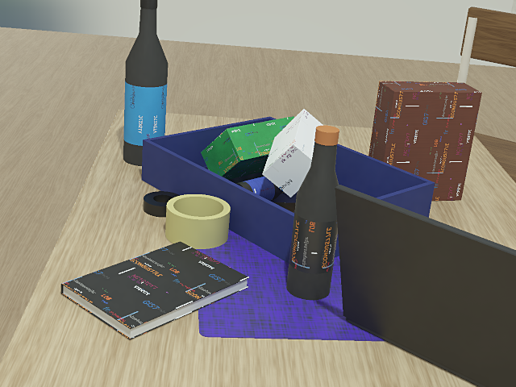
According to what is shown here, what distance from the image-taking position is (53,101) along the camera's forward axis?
412.0cm

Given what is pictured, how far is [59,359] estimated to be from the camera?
3.020 ft

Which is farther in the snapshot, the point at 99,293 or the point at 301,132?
the point at 301,132

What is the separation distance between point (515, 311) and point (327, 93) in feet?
12.941

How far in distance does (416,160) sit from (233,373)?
64.1 centimetres

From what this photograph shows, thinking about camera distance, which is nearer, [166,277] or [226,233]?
[166,277]

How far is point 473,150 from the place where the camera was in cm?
176.3

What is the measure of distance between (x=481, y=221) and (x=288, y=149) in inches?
15.15

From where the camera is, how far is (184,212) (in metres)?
1.268

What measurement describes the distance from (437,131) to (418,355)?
538 mm

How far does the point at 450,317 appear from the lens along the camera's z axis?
91.3 centimetres

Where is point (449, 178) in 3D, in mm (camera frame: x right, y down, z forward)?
(342, -27, 1457)

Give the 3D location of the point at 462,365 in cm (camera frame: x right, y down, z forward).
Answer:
(23.5, 19.8, 94.0)

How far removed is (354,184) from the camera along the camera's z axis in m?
1.459

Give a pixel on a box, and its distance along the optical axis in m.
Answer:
(243,148), 1.392 m

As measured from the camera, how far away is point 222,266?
1.127 m

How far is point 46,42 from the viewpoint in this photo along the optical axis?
5.324 m

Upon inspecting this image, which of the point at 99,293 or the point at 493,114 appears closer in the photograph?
the point at 99,293
